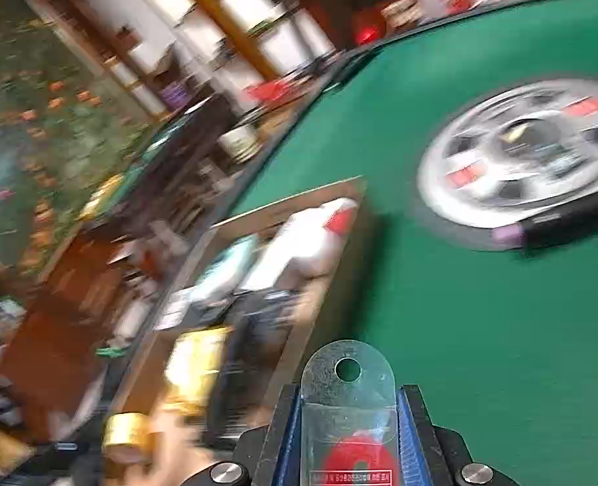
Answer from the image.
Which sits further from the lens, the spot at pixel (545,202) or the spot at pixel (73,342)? Of the spot at pixel (73,342) and the spot at pixel (545,202), the more distant from the viewpoint is the spot at pixel (73,342).
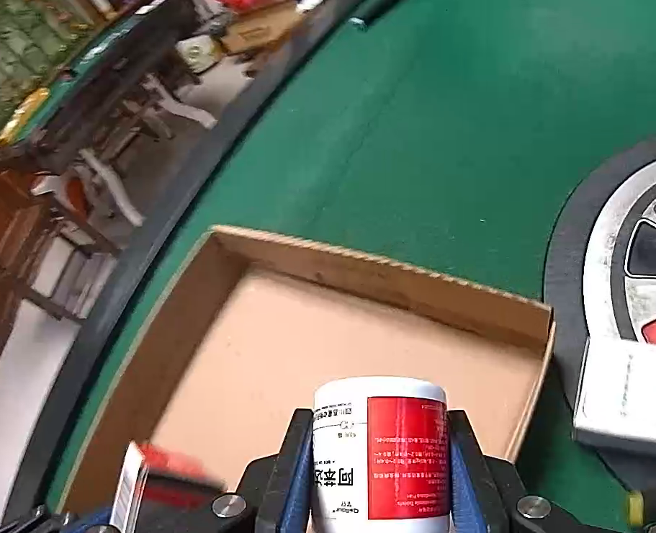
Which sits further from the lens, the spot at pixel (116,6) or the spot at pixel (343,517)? Of the spot at pixel (343,517) and the spot at pixel (116,6), the more distant from the viewpoint is the spot at pixel (116,6).
